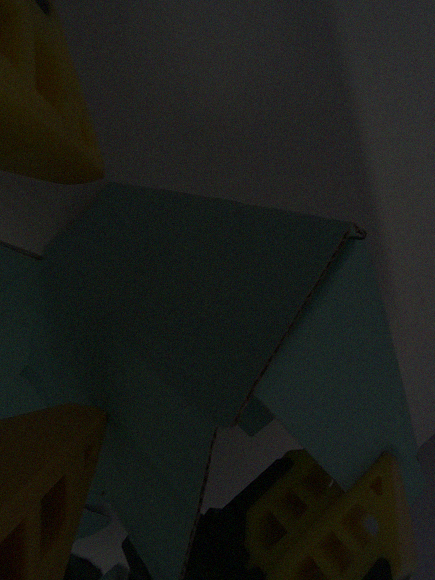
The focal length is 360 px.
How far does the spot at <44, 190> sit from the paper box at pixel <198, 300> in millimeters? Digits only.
85
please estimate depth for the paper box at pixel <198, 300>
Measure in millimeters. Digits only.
76
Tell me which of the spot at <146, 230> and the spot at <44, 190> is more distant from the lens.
spot at <44, 190>
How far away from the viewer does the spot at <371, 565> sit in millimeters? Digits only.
98
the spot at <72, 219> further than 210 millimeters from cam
no
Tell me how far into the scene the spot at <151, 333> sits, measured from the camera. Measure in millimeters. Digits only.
80
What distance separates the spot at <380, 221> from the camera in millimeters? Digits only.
220
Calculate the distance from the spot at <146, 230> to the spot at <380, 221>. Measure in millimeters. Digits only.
171
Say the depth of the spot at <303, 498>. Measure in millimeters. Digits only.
115
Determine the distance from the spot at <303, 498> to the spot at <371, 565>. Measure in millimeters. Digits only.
24
